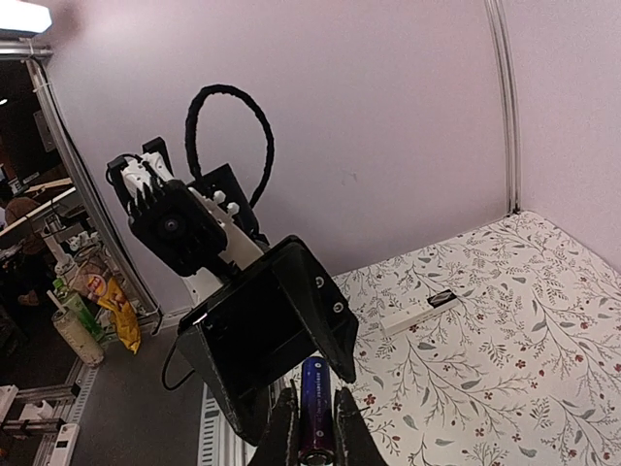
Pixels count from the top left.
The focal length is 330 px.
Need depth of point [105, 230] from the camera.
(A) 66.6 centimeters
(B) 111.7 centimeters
(A) 66.6 centimeters
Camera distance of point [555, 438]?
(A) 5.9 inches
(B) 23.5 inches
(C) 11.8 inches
(C) 11.8 inches
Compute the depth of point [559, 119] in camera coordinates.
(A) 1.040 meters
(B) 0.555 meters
(B) 0.555 meters
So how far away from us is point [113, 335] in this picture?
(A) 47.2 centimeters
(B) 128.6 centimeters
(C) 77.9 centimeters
(C) 77.9 centimeters
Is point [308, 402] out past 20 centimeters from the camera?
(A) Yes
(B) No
(B) No
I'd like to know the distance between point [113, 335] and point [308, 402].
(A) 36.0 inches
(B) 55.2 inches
(A) 36.0 inches
